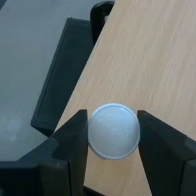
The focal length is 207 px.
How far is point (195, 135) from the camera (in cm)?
15.4
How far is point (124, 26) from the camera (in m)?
0.199
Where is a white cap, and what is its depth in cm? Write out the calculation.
Location: (113, 132)
Edges: (114, 103), (114, 159)
Apparent size = 159 − 103 = 56 px
Actual size ≈ 2.6 cm
Depth = focal length × actual size ÷ apparent size = 207 × 2.6 ÷ 56 = 9.6 cm
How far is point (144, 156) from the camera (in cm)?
9.2
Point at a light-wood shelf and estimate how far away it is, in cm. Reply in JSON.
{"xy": [194, 43], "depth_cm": 18.4}
